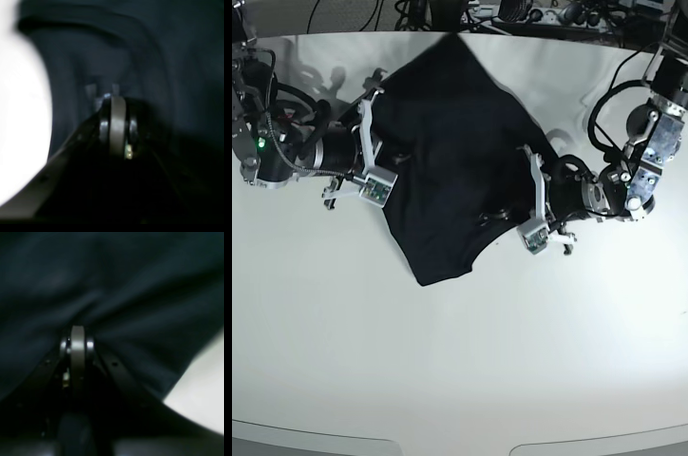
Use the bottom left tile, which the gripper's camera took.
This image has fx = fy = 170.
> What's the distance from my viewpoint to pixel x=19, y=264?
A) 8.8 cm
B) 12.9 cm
B)
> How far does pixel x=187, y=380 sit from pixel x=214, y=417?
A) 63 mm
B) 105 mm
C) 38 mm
C)
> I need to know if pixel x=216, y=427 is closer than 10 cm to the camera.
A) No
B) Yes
A)
